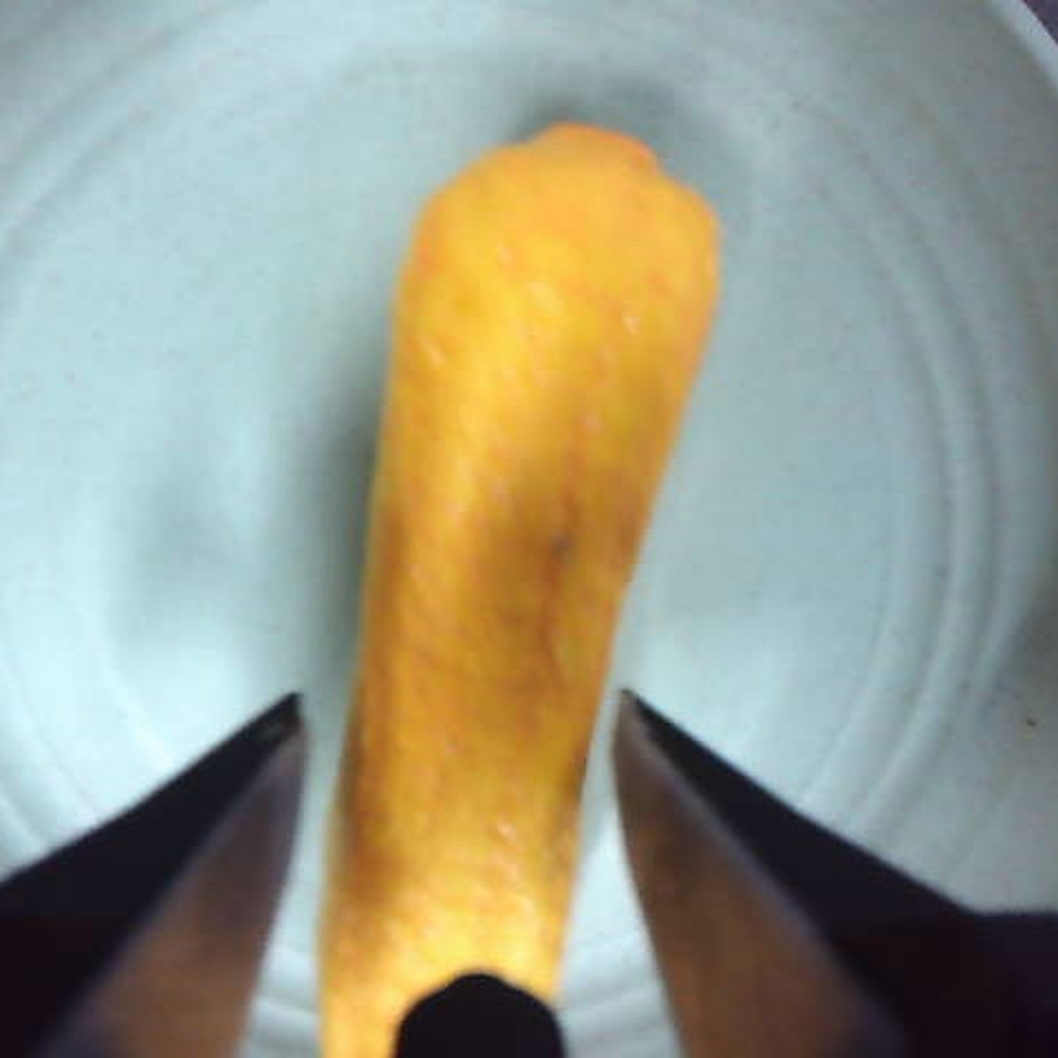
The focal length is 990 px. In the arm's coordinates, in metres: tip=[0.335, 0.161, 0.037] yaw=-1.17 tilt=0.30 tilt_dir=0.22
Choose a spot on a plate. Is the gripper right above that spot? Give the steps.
Plate: at (76, 247)
Where the gripper would land: (461, 717)
Error right in the picture ≈ -0.056 m
Error up in the picture ≈ 0.064 m
Picture right, in the arm's axes = (cos(yaw), sin(yaw)) = (cos(-1.17), sin(-1.17)) = (0.390, -0.921)
Picture up, in the arm's axes = (-sin(yaw), cos(yaw)) = (0.921, 0.390)
Move = error right * picture right + error up * picture up = -0.056 * (0.390, -0.921) + 0.064 * (0.921, 0.390) = (0.037, 0.077) m
Goal = tip + move = (0.335, 0.161) + (0.037, 0.077) = (0.372, 0.238) m
Length of the move = sqrt(0.037^2 + 0.077^2) = 0.085 m
Lined up (within 0.02 m)? 0.085 >= 0.02, so no
